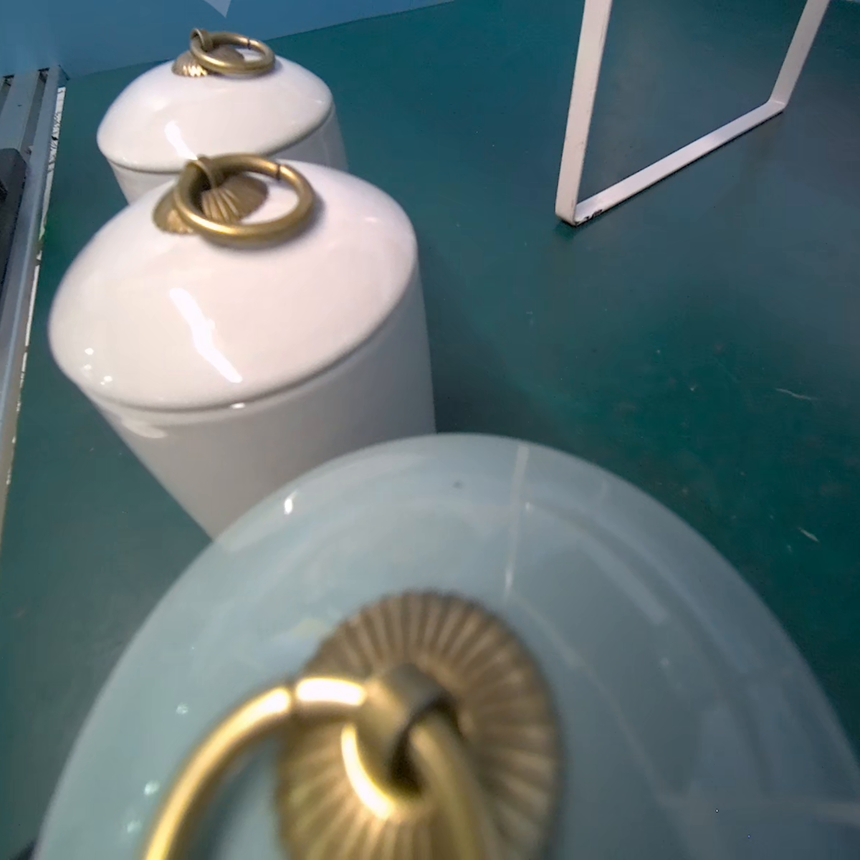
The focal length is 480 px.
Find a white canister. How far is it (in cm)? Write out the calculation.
Pixel: (230, 97)
Endpoints: (100, 124), (329, 90)
Span in the image = √((329 − 100)² + (124 − 90)²) = 232 px
Real span ≈ 7.5 cm
Distance from the camera = focal length × real span ÷ span in the image = 480 × 7.5 ÷ 232 = 15.5 cm
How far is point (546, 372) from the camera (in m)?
0.19
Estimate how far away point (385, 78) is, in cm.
42.1
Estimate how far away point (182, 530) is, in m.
0.16
